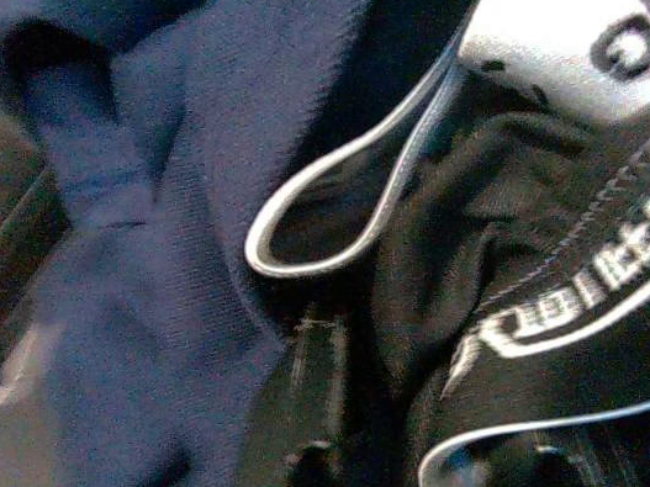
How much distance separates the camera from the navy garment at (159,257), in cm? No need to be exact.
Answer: 10 cm
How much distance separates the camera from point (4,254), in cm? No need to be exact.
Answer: 22 cm
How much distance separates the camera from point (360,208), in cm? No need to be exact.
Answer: 8 cm
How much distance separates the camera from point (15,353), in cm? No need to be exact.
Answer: 21 cm
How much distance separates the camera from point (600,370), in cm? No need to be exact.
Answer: 6 cm
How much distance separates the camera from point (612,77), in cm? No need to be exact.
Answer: 6 cm
